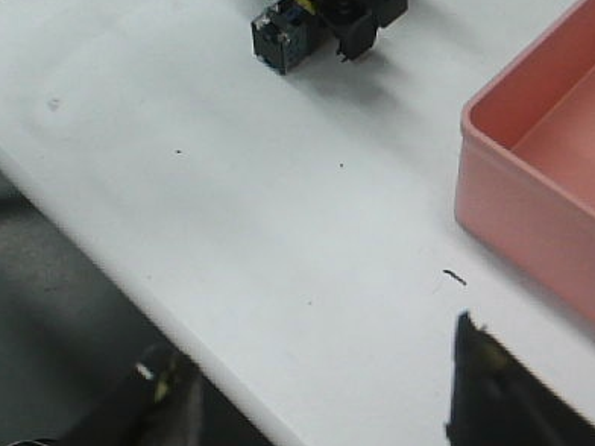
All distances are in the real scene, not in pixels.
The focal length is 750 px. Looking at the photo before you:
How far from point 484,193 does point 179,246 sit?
0.182 meters

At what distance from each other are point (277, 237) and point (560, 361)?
175 millimetres

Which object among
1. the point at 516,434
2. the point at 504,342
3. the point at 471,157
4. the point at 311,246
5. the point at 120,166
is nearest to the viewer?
the point at 516,434

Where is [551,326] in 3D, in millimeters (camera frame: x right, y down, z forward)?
(143, 58, 424)

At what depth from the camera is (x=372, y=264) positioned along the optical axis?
0.444 m

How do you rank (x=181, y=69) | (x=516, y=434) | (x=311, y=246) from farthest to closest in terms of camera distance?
(x=181, y=69)
(x=311, y=246)
(x=516, y=434)

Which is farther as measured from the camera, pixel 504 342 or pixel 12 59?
pixel 12 59

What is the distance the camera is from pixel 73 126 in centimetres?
49.5

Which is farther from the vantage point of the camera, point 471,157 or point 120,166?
point 120,166

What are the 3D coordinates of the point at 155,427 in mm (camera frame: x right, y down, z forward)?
(-16, 24, 88)

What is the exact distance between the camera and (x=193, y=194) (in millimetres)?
470

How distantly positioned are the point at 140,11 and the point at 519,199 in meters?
0.316

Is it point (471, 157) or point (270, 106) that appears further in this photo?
point (270, 106)

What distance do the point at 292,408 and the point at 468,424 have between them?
317 millimetres

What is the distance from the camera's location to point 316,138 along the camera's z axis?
489mm

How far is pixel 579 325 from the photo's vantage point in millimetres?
423

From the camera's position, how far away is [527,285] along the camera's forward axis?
1.428 ft

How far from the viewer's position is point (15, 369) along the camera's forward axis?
3.872ft

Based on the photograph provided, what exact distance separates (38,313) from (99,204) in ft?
2.713

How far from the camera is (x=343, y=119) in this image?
496 millimetres

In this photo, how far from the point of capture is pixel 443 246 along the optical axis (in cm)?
44.9

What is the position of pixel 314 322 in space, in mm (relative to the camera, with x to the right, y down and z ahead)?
(10, 56, 428)

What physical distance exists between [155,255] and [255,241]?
60mm
